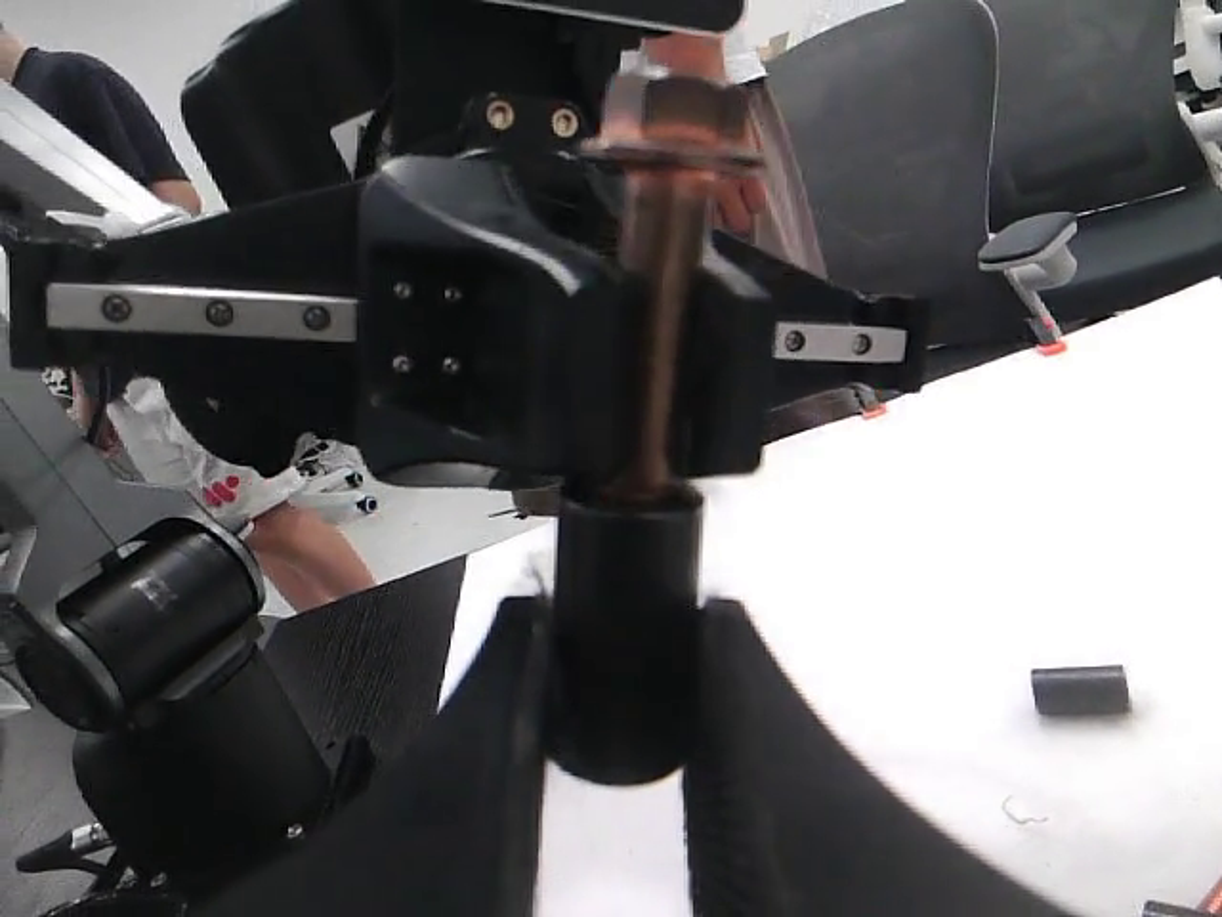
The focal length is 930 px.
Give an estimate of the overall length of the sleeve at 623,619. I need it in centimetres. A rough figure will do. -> Around 3 cm long.
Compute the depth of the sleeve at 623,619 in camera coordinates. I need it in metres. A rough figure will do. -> About 0.10 m from the camera.
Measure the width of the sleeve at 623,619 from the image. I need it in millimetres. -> Best guess: 16 mm.
